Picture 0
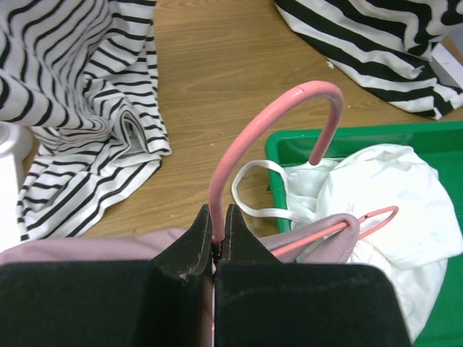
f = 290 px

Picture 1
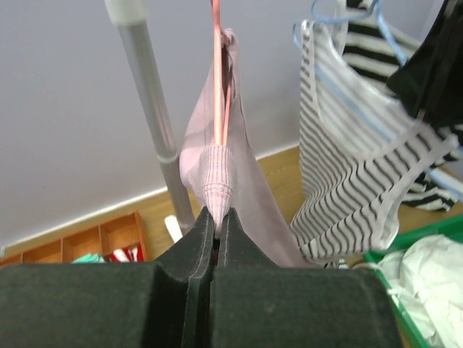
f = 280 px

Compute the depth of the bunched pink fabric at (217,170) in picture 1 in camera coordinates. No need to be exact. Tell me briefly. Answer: The bunched pink fabric at (217,170) in picture 1 sits about 136 millimetres away.
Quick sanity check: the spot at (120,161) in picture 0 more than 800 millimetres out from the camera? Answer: no
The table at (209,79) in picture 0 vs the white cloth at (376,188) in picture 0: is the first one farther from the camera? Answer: yes
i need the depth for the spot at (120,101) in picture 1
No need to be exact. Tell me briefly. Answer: Estimated at 560 millimetres.
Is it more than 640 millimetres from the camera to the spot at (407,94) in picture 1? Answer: no
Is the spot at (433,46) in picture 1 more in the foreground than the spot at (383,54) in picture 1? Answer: yes
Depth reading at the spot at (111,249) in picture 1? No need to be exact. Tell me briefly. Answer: Approximately 651 millimetres.
